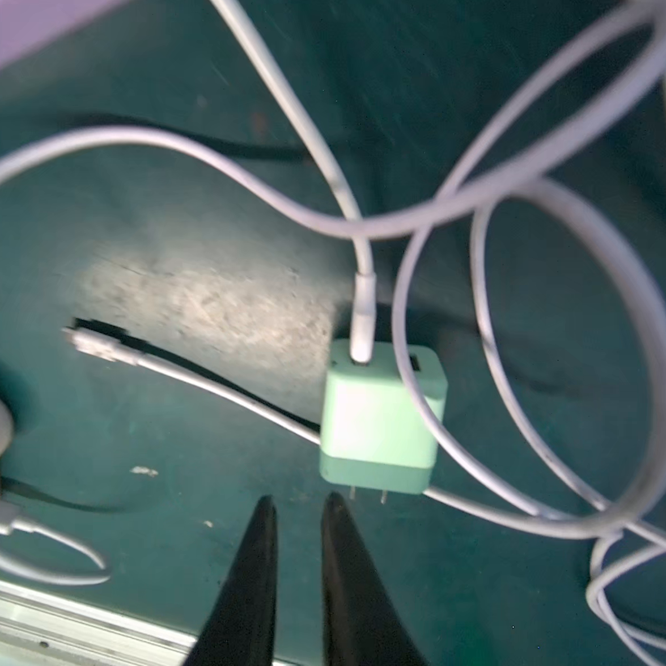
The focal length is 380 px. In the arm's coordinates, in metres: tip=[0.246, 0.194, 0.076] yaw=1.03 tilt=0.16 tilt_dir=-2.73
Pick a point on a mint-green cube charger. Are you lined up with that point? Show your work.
Mint-green cube charger: pixel (377, 442)
Going straight down, the gripper lands at: (315, 374)
Offset right in the picture ≈ 0.024 m
Offset up in the picture ≈ -0.009 m
Picture right, in the arm's axes = (cos(yaw), sin(yaw)) = (cos(1.03), sin(1.03)) = (0.515, 0.857)
Picture up, in the arm's axes = (-sin(yaw), cos(yaw)) = (-0.857, 0.515)
Move = offset right × picture right + offset up × picture up = 0.024 × (0.515, 0.857) + (-0.009) × (-0.857, 0.515) = (0.020, 0.016) m
Goal = tip + move = (0.246, 0.194) + (0.020, 0.016) = (0.266, 0.210) m
Distance to move = √(0.020² + 0.016²) = 0.026 m
Lined up (within 0.02 m)? 0.026 ≥ 0.02, so no
